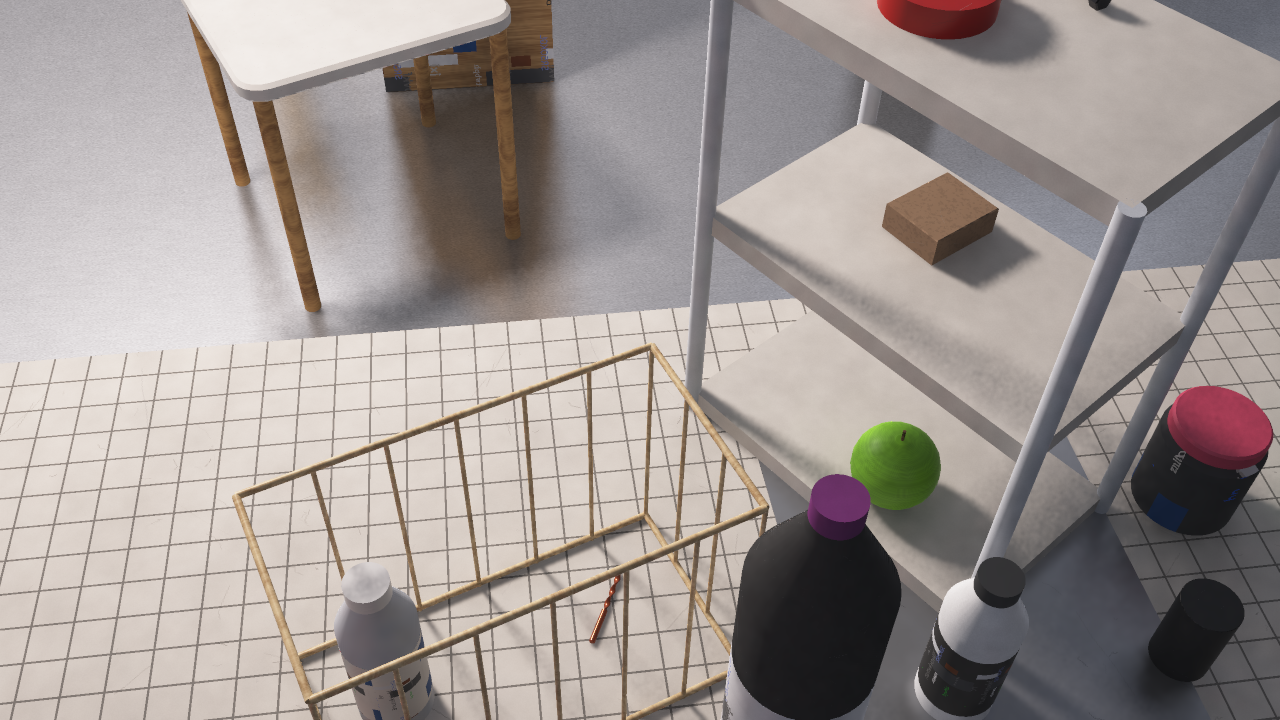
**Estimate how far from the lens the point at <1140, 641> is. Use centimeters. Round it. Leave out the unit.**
93

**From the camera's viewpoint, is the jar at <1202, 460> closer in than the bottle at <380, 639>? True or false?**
False.

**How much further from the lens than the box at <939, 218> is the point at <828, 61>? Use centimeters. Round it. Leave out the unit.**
177

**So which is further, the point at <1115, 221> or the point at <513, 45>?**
point at <513, 45>

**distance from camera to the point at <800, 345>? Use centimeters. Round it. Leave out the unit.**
110

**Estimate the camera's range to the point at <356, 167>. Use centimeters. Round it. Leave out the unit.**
239

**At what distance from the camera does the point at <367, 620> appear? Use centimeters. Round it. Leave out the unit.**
78

